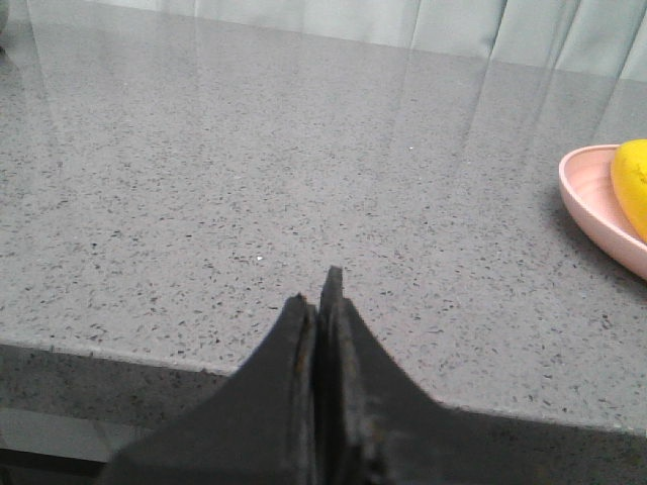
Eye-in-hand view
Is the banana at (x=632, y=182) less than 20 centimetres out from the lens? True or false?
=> false
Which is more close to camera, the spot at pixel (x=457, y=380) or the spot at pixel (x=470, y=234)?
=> the spot at pixel (x=457, y=380)
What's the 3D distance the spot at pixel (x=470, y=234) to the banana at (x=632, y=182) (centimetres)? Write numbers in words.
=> eleven centimetres
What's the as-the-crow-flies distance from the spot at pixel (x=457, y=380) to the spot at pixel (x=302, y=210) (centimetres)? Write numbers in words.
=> thirteen centimetres
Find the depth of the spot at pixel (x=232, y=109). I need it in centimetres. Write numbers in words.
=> forty-two centimetres
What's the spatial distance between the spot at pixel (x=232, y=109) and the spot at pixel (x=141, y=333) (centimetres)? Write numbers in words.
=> twenty-seven centimetres
